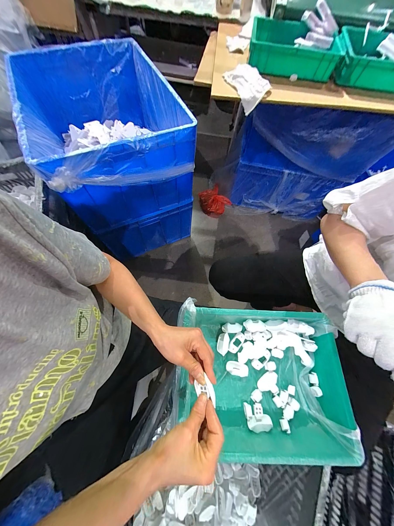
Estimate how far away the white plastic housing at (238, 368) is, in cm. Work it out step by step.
Opposite edges: (225, 366), (248, 372)
True span: about 5.7 cm
Apparent span = sqrt((248 - 225)^2 + (372 - 366)^2) = 24 px
Focal length: about 170 px
Distance = focal length * true span / apparent span = 170 * 5.7 / 24 = 40.4 cm
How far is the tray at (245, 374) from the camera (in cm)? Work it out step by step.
Opposite edges: (172, 399), (349, 399)
True span: about 40.3 cm
Apparent span = 349 - 172 = 177 px
Distance = focal length * true span / apparent span = 170 * 40.3 / 177 = 38.7 cm
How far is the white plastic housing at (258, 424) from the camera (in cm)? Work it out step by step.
Opposite edges: (247, 423), (272, 423)
True span: about 5.6 cm
Apparent span = 272 - 247 = 25 px
Distance = focal length * true span / apparent span = 170 * 5.6 / 25 = 38.1 cm
